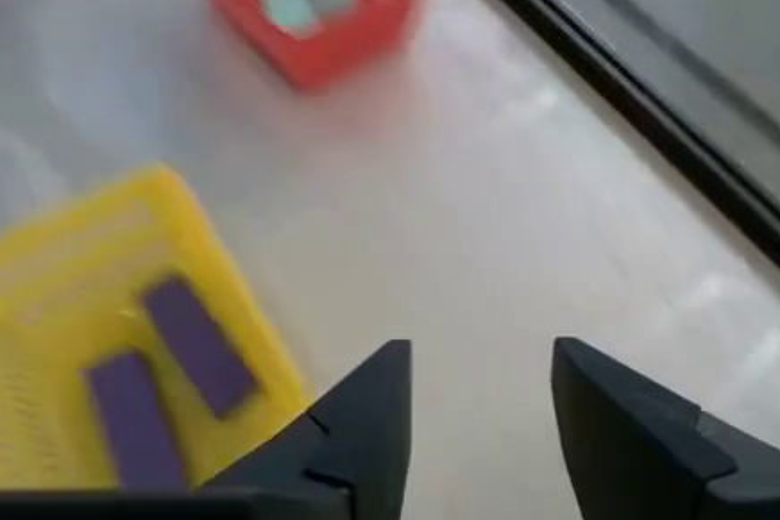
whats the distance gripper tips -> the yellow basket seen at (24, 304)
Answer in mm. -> ~257 millimetres.
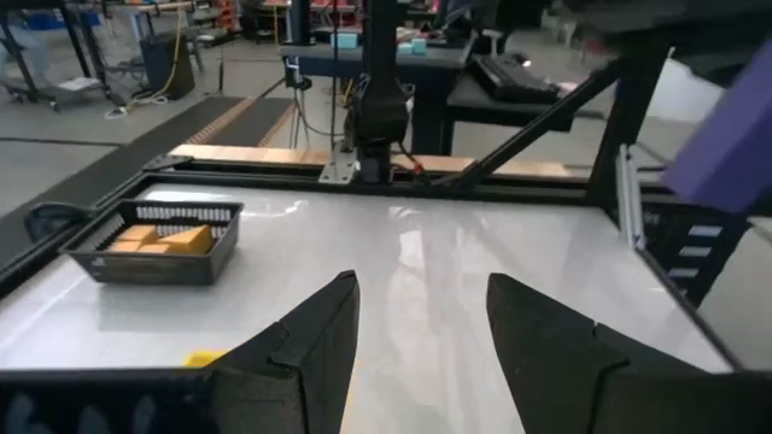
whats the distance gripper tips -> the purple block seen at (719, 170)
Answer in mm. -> ~101 millimetres.
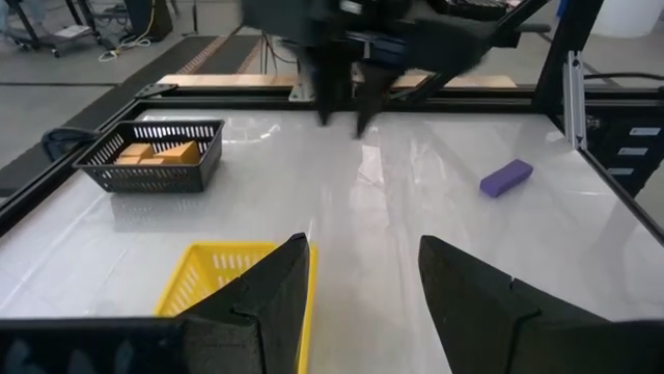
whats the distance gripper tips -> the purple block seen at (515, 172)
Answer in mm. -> ~420 millimetres.
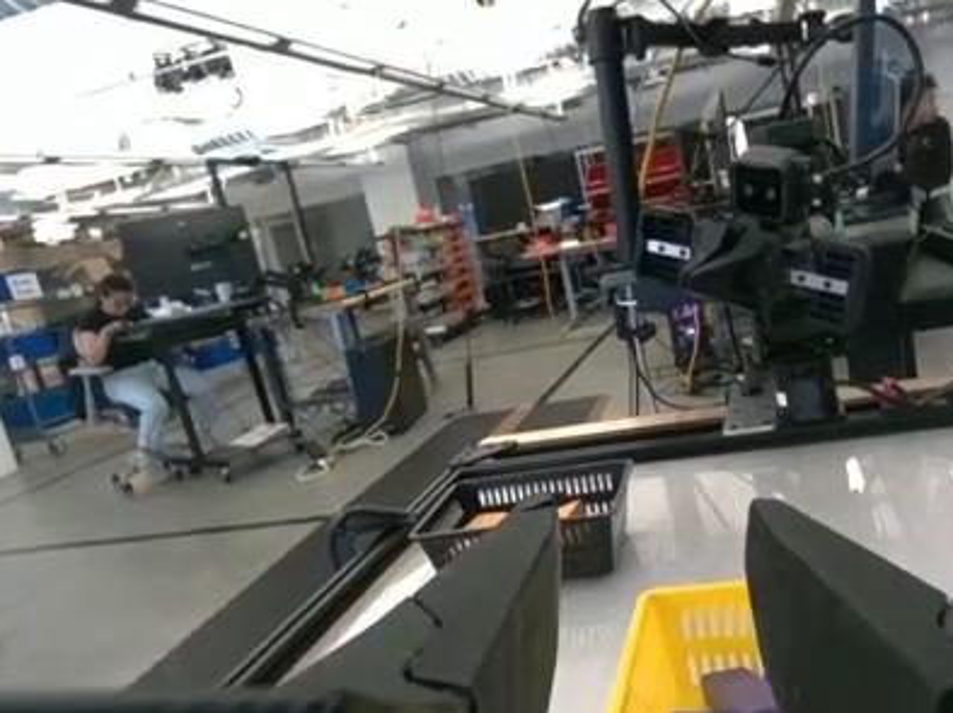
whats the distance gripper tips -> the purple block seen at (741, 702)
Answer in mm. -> ~281 millimetres.
